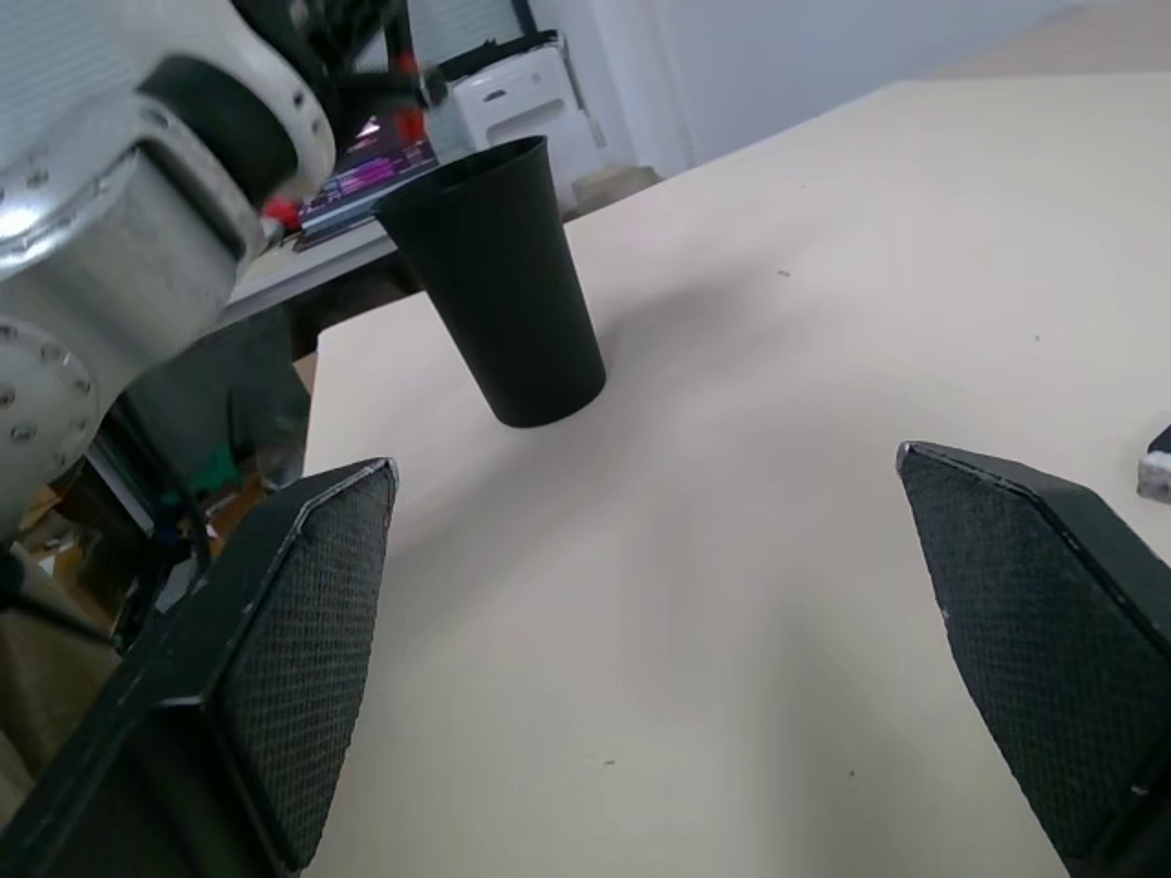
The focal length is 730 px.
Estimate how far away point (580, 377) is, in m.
0.337
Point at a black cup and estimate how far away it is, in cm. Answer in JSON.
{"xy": [494, 275], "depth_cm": 30.1}
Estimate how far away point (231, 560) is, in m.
0.068
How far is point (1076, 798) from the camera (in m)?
0.068
